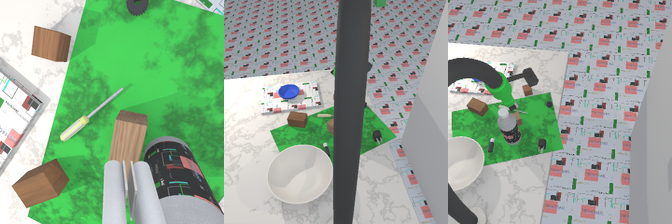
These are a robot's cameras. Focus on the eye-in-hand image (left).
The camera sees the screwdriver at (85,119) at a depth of 22 cm.
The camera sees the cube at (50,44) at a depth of 18 cm.
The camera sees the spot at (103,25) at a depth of 20 cm.
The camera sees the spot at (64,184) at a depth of 25 cm.
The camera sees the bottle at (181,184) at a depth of 13 cm.
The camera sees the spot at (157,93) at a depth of 21 cm.
